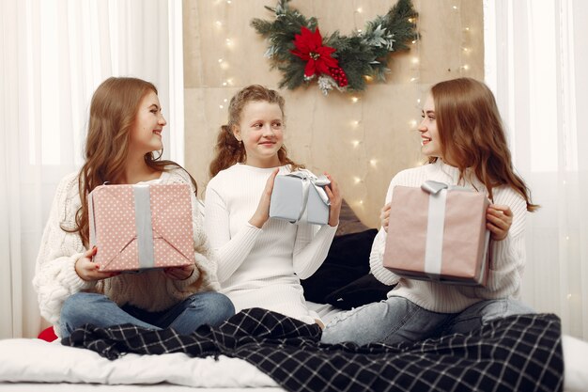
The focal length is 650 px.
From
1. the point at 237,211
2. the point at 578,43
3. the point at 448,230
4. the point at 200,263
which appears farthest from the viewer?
the point at 578,43

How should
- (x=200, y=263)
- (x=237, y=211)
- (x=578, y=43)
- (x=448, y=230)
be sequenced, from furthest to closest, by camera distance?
(x=578, y=43), (x=237, y=211), (x=200, y=263), (x=448, y=230)

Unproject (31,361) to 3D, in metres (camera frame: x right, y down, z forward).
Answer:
(-0.58, 0.36, 1.44)

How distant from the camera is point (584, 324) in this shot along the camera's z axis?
312cm

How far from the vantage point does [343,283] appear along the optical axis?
2625 mm

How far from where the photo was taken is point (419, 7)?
10.8 ft

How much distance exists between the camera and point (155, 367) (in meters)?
1.41

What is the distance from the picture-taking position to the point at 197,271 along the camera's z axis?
197 cm

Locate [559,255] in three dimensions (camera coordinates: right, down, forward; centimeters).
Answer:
(128, 29, 316)

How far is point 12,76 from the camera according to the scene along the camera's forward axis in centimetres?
299

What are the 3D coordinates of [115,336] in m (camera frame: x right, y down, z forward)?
(-0.43, 0.33, 1.56)

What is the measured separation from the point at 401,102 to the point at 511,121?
55cm

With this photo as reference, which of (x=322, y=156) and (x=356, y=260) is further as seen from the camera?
(x=322, y=156)

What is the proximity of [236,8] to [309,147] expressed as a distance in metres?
0.79

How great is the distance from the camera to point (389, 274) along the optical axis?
1978 mm

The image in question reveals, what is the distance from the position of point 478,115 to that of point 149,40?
6.11ft

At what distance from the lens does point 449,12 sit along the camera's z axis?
10.8ft

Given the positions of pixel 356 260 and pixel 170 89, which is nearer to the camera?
pixel 356 260

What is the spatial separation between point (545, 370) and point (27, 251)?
248 cm

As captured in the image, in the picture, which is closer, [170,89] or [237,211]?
[237,211]

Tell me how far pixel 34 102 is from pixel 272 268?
1536mm

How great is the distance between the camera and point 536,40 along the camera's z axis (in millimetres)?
3201

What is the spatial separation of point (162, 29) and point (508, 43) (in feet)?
5.68
